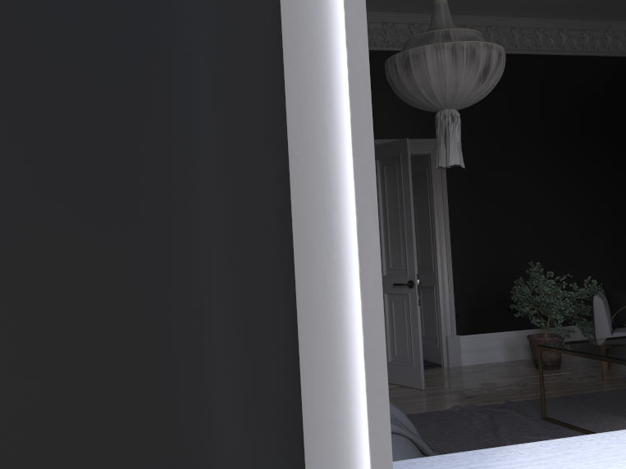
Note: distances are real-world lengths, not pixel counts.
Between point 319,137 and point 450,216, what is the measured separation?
7359mm

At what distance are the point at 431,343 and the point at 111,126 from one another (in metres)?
7.66

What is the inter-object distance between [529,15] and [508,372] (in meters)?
4.03

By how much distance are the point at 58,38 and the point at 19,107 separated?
0.40 ft

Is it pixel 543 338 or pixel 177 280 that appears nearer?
pixel 177 280

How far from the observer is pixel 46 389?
1.04m

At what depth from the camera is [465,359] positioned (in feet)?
26.8

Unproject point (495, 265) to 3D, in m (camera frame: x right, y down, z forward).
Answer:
(2.06, 0.35, 8.39)

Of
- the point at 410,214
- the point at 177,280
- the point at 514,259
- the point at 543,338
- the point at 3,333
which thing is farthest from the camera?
the point at 514,259

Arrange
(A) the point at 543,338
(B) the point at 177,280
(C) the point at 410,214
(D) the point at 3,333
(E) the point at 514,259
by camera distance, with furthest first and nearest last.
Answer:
(E) the point at 514,259
(A) the point at 543,338
(C) the point at 410,214
(B) the point at 177,280
(D) the point at 3,333

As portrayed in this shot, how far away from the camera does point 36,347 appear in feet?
3.42

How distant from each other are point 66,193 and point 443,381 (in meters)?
6.62

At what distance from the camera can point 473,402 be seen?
630cm

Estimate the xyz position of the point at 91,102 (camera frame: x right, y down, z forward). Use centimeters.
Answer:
(-34, -20, 108)

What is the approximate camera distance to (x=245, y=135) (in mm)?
1154

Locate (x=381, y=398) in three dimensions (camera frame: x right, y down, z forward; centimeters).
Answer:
(8, 19, 87)

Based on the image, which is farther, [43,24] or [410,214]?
[410,214]

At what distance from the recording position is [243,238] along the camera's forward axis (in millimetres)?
1147

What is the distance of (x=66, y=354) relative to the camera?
1.06 m

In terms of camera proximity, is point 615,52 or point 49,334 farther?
point 615,52

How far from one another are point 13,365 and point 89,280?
16 cm

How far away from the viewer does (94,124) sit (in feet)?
3.54

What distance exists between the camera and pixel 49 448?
1.04 meters
